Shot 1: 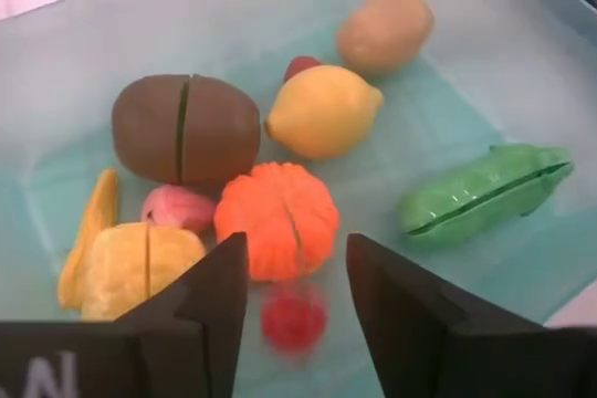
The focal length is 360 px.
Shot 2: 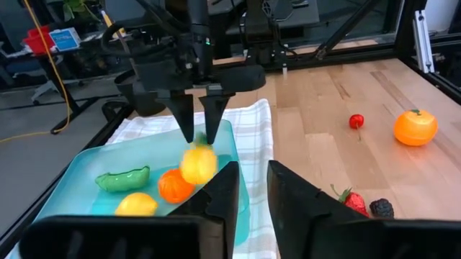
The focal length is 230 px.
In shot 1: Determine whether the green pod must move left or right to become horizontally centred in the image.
left
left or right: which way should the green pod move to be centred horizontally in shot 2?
right
